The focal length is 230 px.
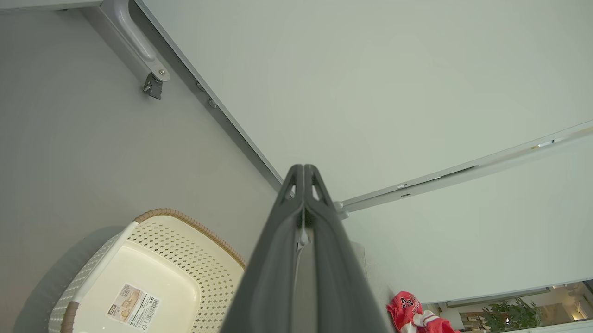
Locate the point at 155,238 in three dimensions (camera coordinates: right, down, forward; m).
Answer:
(-0.274, 0.153, 0.431)

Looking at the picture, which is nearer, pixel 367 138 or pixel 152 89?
pixel 152 89

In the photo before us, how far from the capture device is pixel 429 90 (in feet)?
2.089

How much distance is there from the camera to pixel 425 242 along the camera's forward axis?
1026 millimetres

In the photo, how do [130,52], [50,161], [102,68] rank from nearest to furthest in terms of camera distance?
[50,161], [102,68], [130,52]

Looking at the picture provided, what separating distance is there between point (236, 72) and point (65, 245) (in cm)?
55.4

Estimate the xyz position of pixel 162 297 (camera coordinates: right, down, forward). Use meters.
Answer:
(-0.277, 0.284, 0.453)

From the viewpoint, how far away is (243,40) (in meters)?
0.618

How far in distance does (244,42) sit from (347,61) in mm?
287

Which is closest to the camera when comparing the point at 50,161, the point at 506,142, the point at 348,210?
the point at 50,161

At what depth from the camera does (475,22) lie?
1.716 feet

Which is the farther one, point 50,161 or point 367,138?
point 367,138

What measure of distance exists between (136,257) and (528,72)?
1.029 m

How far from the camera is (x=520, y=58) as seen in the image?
55.1 cm

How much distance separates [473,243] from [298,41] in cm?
111.9

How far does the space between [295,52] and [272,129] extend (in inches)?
10.18

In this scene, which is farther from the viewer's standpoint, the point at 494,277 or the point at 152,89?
the point at 494,277

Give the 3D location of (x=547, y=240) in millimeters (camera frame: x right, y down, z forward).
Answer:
(1088, 353, 923)

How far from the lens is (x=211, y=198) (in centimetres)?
66.2

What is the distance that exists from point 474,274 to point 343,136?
3.535 feet

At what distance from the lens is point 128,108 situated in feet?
1.767

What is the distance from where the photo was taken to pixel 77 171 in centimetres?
41.2

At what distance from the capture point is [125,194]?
0.471 meters
